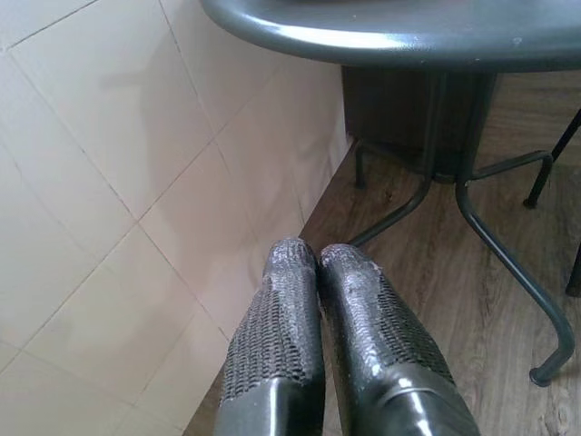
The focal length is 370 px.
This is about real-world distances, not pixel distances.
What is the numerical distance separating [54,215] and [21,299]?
0.09 m

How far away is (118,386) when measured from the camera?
525mm

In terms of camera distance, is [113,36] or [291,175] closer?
[113,36]

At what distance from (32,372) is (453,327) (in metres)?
0.71

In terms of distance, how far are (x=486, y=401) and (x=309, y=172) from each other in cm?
62.3

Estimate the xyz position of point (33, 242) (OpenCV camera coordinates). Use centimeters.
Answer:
(-26.9, 2.6, 38.0)

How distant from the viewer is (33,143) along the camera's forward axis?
359mm

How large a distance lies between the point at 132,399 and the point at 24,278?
0.28m

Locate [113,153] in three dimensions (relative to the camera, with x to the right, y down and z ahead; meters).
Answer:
(-0.214, -0.075, 0.439)

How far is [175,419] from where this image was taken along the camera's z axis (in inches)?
26.34

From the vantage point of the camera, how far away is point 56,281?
1.349 ft

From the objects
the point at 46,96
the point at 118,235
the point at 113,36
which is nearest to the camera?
the point at 46,96

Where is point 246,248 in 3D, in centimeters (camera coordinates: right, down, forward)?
(-9.7, 6.4, 76.0)

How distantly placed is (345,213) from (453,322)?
0.41 m

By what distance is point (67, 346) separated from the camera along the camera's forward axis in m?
0.44

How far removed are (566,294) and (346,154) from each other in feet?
2.29

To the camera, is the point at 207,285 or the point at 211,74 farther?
the point at 207,285

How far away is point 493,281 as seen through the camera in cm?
80.4

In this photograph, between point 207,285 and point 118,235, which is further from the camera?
point 207,285

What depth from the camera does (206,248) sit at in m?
0.63

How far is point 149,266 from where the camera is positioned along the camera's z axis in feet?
1.73

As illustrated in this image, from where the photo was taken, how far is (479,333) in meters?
0.74

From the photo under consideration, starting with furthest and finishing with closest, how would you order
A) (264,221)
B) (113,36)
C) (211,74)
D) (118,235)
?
(264,221) > (211,74) > (118,235) > (113,36)
